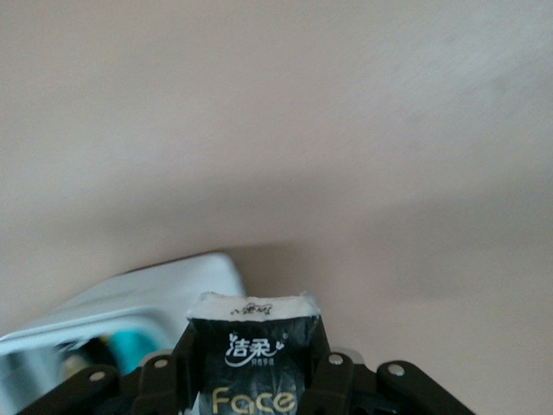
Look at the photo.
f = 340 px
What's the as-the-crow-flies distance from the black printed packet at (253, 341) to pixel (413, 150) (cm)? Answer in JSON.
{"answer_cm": 19.2}
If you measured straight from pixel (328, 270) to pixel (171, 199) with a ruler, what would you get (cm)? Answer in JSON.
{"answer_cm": 15.4}
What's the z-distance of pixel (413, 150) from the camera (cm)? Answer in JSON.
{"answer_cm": 25.2}
